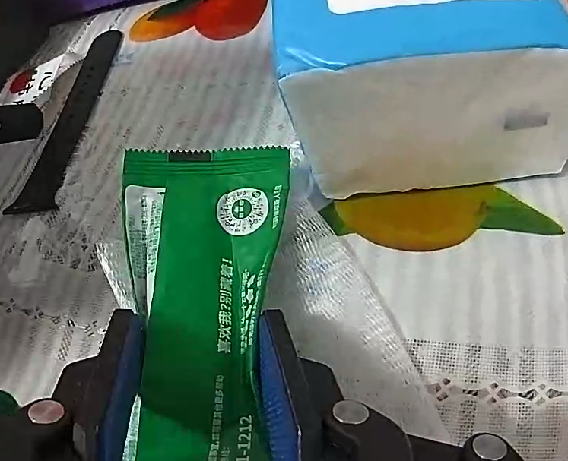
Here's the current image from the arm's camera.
### Relative to the camera, is the worktop @ (x=529, y=340) farther off than the surface at (x=39, y=434)?
yep

### Say which is nearer to the lens: the surface at (x=472, y=263) or the surface at (x=482, y=67).
the surface at (x=482, y=67)

### Give me the direct distance from the worktop @ (x=529, y=340) to the surface at (x=320, y=280).
approx. 2.6 inches

### The surface at (x=267, y=230) — depth?
approx. 5.4 inches

### Camera-to-surface at (x=474, y=23) range?
approx. 4.1 inches

### Distance of the surface at (x=320, y=280) from the lens?
approx. 5.5 inches

### Let me know the depth of the surface at (x=43, y=187).
approx. 7.4 inches

